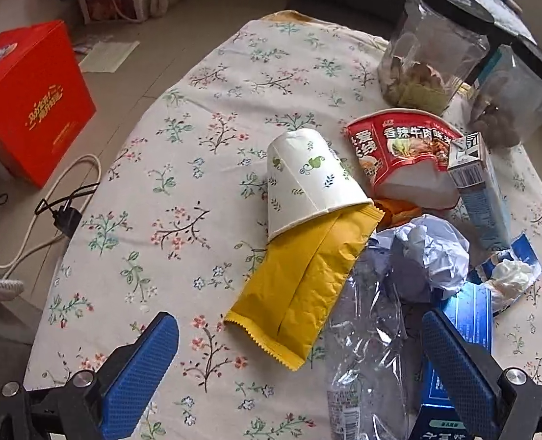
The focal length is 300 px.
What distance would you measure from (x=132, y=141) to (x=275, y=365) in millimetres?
261

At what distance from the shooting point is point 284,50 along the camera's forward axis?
1.239 ft

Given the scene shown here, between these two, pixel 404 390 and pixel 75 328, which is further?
pixel 75 328

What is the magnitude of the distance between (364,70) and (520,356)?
1.347 feet

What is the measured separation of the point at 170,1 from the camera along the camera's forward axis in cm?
87.7

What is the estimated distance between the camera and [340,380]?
206 millimetres

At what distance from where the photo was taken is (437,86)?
0.307 metres

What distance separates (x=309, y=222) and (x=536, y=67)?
33.5 cm

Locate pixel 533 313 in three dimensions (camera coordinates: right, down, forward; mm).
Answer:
(298, 106, 237)

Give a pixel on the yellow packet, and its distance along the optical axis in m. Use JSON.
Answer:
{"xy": [306, 288], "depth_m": 0.196}

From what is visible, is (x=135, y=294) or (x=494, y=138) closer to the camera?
(x=135, y=294)

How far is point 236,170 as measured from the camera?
0.937ft

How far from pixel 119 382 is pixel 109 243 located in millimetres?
202

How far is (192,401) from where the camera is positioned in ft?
0.637

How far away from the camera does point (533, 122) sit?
0.276 m

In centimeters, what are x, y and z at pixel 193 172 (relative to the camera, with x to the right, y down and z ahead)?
(-7.5, -4.6, 28.1)

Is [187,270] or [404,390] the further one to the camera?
[187,270]

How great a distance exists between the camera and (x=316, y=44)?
38.2 cm
